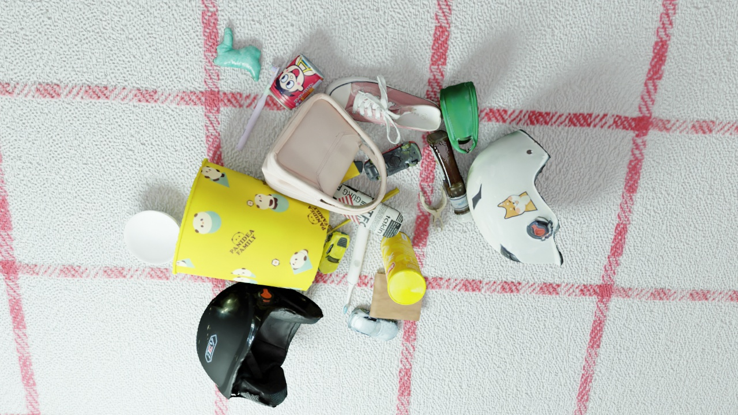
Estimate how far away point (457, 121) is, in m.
0.986
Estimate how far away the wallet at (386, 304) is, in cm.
118.5
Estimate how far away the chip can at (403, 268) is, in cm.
106.6
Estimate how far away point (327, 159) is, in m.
0.962
